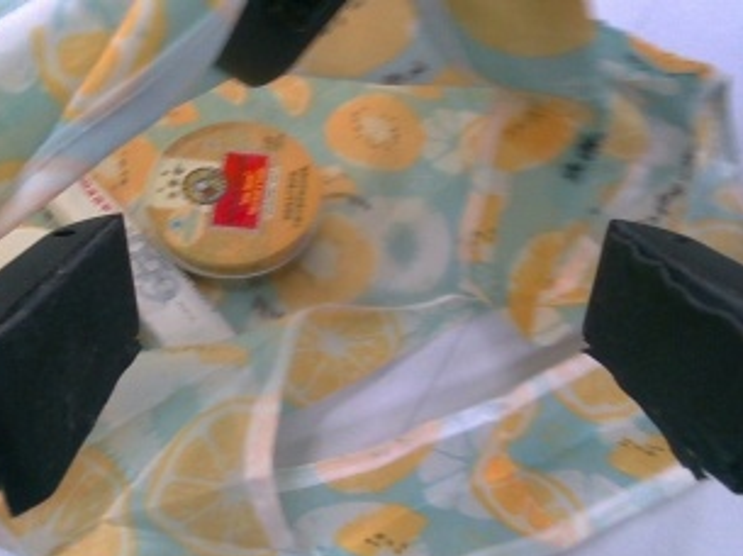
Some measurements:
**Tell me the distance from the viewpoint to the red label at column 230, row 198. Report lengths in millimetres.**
roughly 212 millimetres

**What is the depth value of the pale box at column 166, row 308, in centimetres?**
roughly 21 centimetres

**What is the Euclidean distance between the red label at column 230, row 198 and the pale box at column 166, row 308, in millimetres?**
roughly 50 millimetres

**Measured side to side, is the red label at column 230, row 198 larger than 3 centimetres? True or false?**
false

